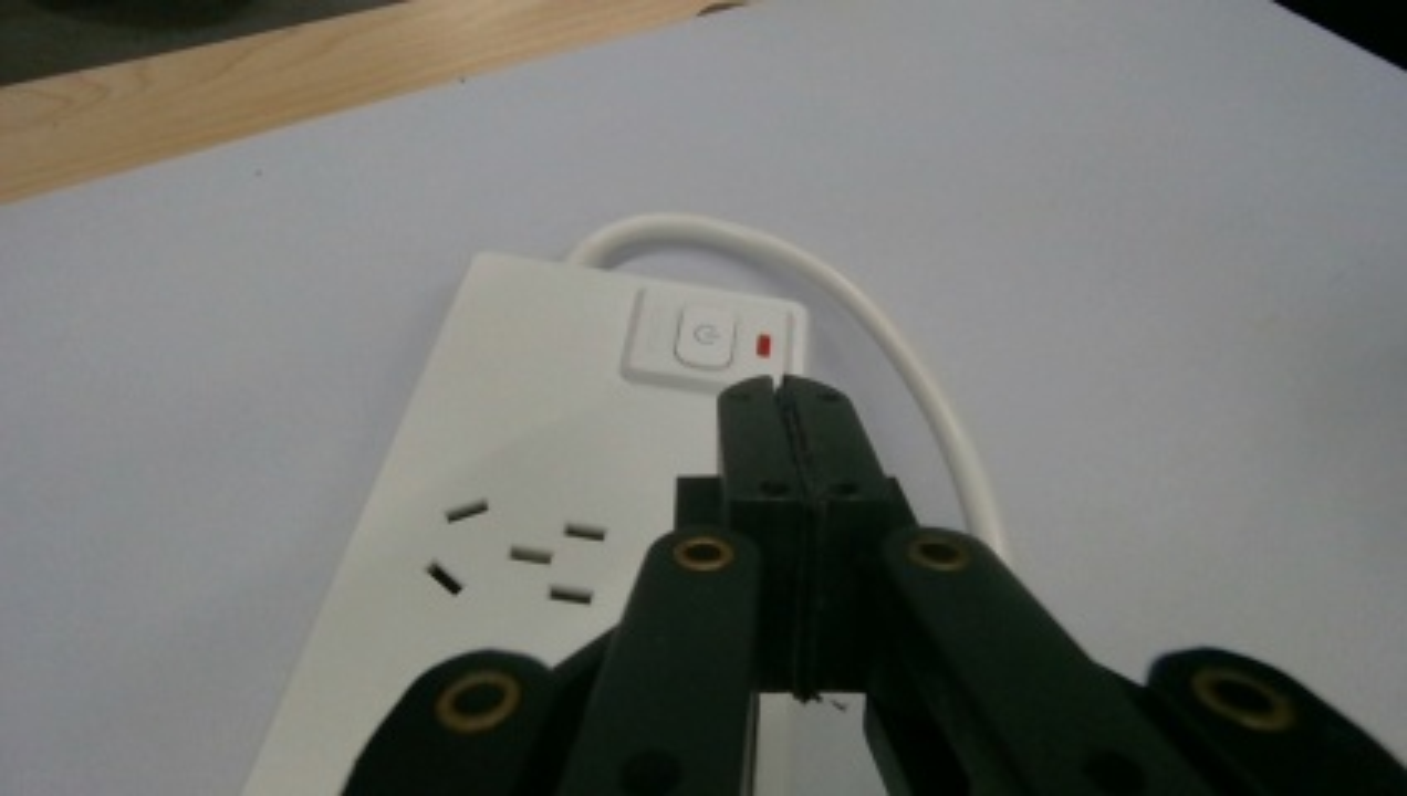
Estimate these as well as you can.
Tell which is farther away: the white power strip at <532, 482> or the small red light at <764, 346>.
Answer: small red light
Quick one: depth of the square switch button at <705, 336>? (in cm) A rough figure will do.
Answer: 17
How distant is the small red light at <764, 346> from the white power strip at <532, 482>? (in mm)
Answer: 61
